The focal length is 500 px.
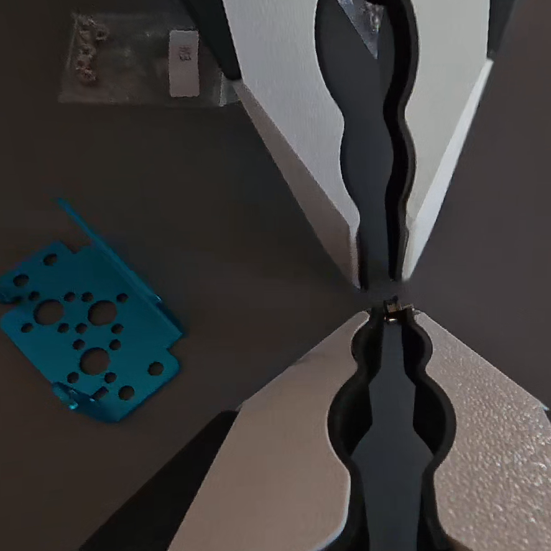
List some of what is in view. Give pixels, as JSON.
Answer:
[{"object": "small metal fastener", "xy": [391, 310]}]

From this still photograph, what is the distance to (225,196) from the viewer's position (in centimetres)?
18.2

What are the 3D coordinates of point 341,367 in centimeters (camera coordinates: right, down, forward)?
(1.5, 2.0, 10.5)

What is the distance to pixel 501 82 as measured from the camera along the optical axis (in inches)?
7.50

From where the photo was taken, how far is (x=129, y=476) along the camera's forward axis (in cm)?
14.5

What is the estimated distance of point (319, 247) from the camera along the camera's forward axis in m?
0.169

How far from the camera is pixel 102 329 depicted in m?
0.164

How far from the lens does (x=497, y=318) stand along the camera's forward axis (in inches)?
5.88

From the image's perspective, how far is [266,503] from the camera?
0.246 feet

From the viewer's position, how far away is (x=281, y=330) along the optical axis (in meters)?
0.158

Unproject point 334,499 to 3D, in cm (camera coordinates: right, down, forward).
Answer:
(0.9, 3.5, 7.3)
